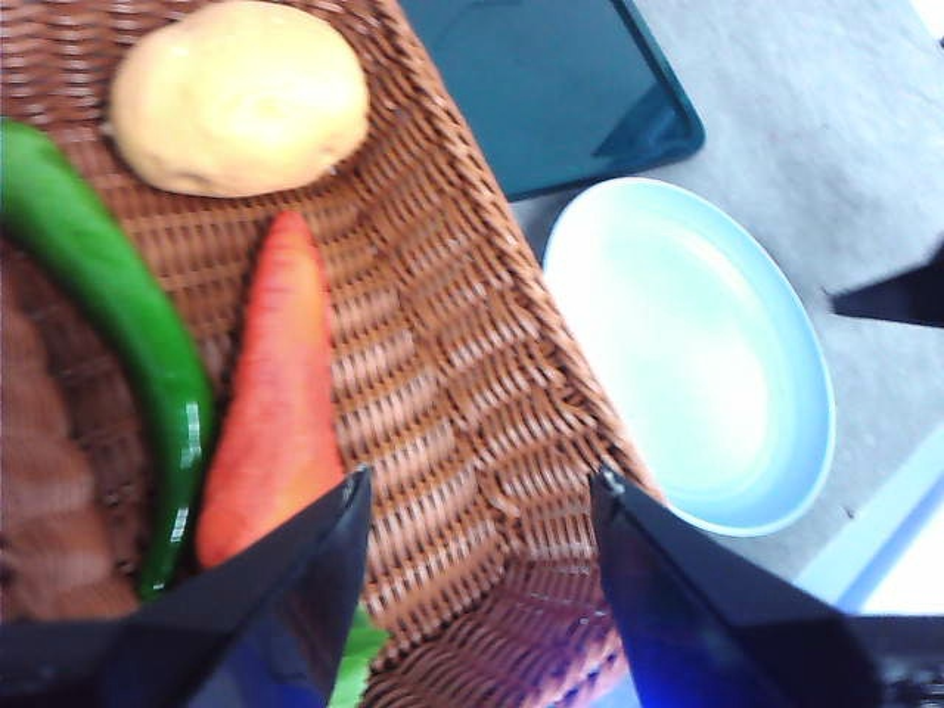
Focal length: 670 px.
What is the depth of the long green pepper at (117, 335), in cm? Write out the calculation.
Actual size ≈ 13.7 cm
Edges: (41, 131), (191, 532)
Size in the image = sqrt((191 - 41)^2 + (532 - 131)^2) = 428 px
Depth = focal length * actual size / size in the image = 670 * 13.7 / 428 = 21.4 cm
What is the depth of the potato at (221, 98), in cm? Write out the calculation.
Actual size ≈ 8.9 cm
Edges: (109, 98), (369, 98)
Size in the image = 369 - 109 = 260 px
Depth = focal length * actual size / size in the image = 670 * 8.9 / 260 = 22.9 cm
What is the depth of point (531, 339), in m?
0.26
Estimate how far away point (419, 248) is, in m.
0.28
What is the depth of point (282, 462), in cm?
20.8
